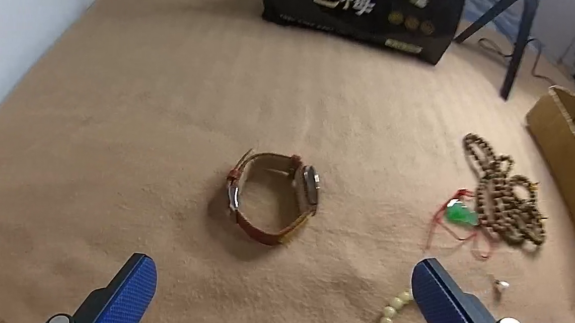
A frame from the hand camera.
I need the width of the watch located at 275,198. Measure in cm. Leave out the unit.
5.9
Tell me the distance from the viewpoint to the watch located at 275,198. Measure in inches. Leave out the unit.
8.1
